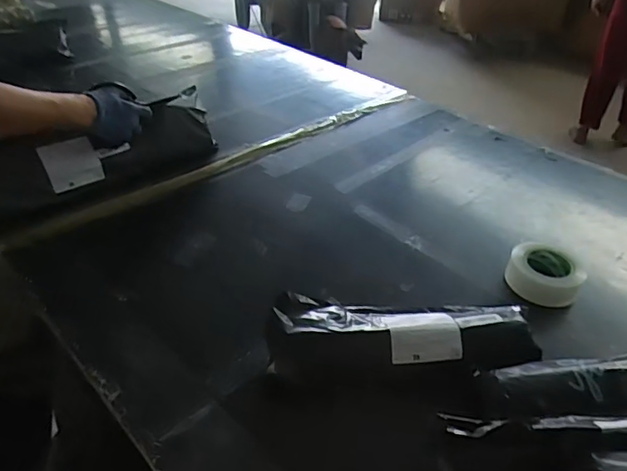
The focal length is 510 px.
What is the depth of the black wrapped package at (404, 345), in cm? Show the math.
Opposite edges: (267, 336), (542, 353)
Real span ≈ 40.5 cm
Apparent span = √((542 - 267)² + (353 - 336)²) = 276 px
Distance from the camera = focal length · real span / apparent span = 510 · 40.5 / 276 = 74.8 cm
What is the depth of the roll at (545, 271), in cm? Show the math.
Opposite edges: (509, 257), (579, 292)
Real span ≈ 13.8 cm
Apparent span = √((579 - 509)² + (292 - 257)²) = 78 px
Distance from the camera = focal length · real span / apparent span = 510 · 13.8 / 78 = 90.2 cm
